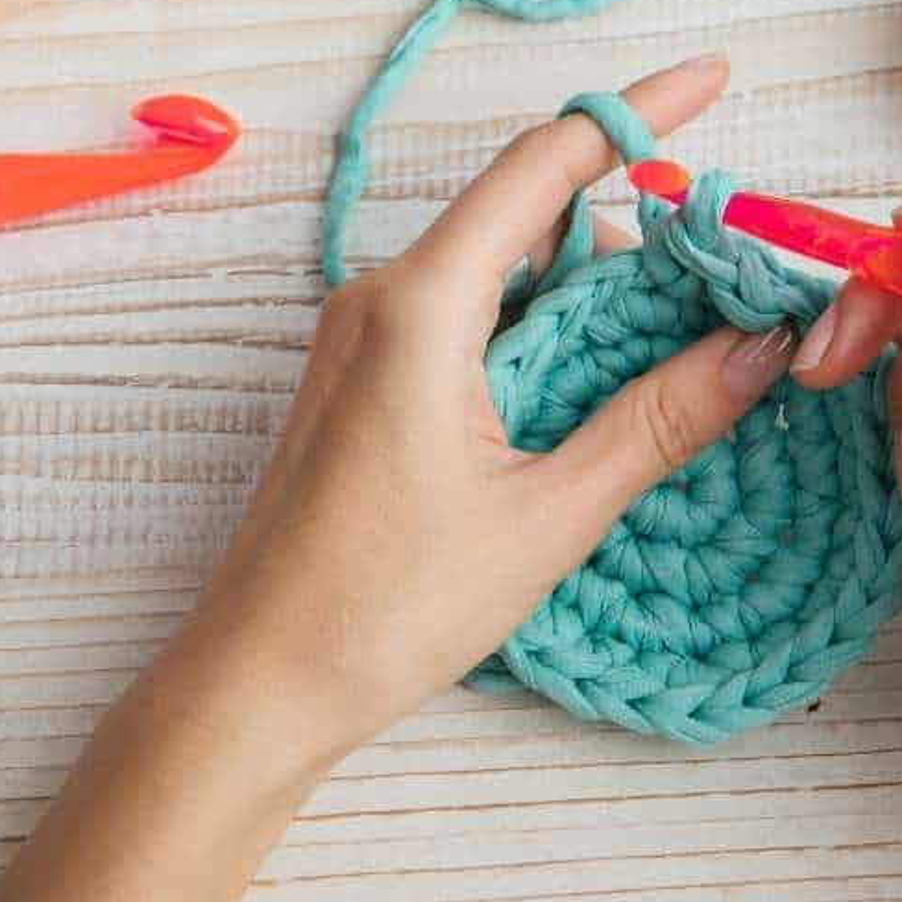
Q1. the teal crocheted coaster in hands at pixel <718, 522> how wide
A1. about 92 millimetres

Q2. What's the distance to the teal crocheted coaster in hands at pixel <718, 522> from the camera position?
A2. about 536 millimetres

